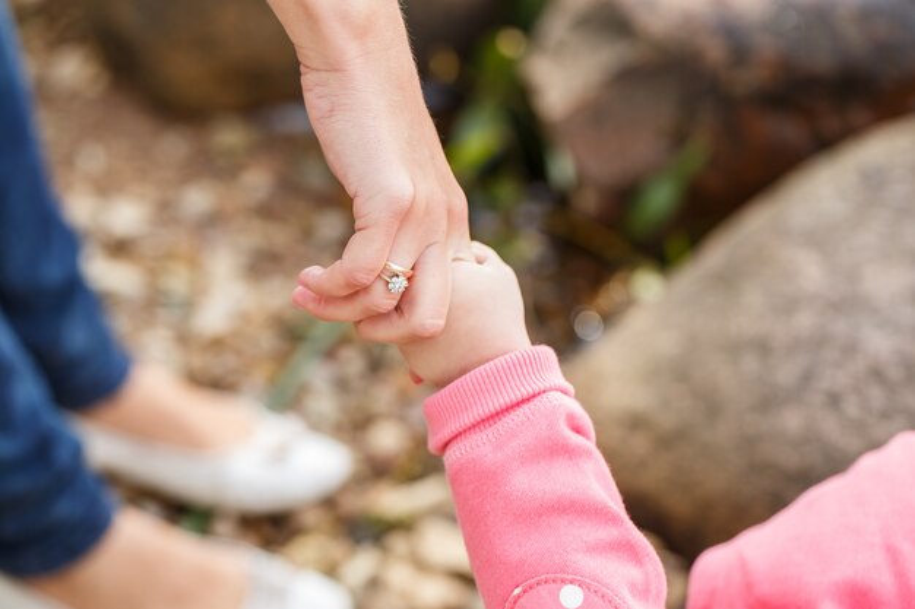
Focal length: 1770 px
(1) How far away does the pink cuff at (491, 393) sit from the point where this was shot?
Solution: 75.0 centimeters
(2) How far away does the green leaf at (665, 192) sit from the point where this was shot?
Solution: 156.8 centimeters
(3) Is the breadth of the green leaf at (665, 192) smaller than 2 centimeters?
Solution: nope
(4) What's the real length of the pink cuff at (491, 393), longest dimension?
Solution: 6.2 centimeters
